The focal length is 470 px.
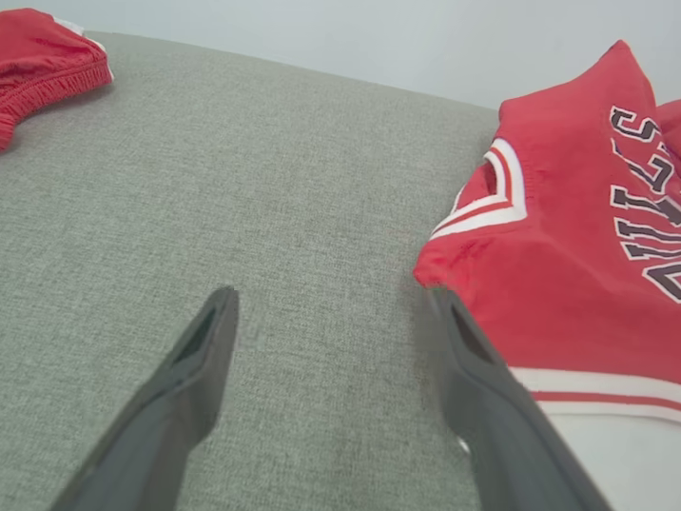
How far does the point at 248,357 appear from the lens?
176 mm

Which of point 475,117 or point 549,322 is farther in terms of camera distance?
point 475,117

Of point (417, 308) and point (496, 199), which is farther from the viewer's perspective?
point (496, 199)

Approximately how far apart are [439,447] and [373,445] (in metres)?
0.02

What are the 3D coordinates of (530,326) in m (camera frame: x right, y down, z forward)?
(0.080, 0.030, 0.193)

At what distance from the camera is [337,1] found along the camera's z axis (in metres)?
0.57

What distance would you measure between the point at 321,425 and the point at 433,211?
0.466 ft

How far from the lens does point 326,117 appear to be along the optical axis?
336 mm

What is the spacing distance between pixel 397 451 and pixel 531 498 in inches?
4.11

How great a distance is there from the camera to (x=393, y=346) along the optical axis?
0.619ft

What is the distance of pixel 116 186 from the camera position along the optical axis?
0.23 m

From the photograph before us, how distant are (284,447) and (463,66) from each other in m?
0.57

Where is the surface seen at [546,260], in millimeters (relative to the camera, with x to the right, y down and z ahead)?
(91, 2, 203)

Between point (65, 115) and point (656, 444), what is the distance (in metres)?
0.35

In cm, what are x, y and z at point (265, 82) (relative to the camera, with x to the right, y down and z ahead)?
(-5.9, -13.7, 37.1)

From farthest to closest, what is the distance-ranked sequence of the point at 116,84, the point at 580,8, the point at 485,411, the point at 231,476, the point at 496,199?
1. the point at 580,8
2. the point at 116,84
3. the point at 496,199
4. the point at 231,476
5. the point at 485,411

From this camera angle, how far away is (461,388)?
0.08m

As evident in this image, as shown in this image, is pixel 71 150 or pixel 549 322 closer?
pixel 549 322

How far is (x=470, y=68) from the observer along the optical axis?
59.9cm

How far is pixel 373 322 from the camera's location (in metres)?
0.20

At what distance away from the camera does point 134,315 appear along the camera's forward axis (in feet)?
0.59

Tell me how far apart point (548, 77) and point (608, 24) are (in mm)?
82

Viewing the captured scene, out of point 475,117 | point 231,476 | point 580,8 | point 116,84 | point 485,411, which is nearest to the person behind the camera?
point 485,411
